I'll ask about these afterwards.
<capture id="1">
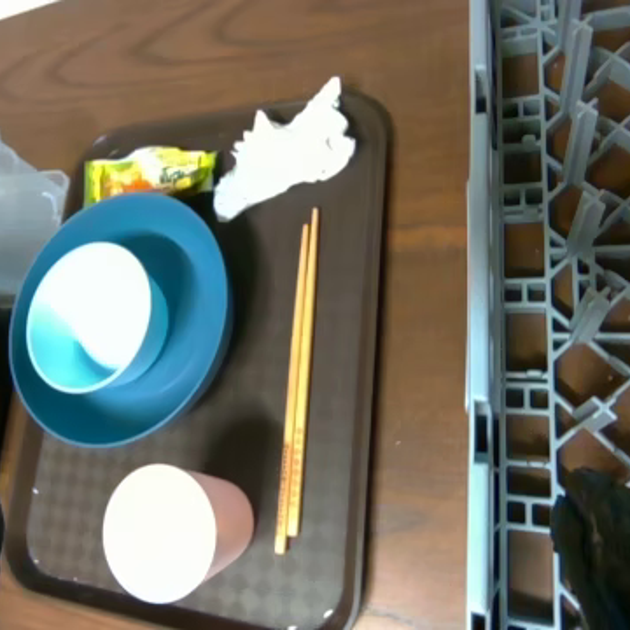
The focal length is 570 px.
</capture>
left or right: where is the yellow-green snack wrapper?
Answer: Left.
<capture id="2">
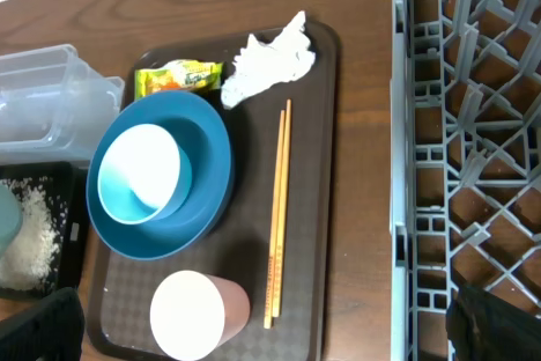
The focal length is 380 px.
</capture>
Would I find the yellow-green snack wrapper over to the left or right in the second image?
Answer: Left.
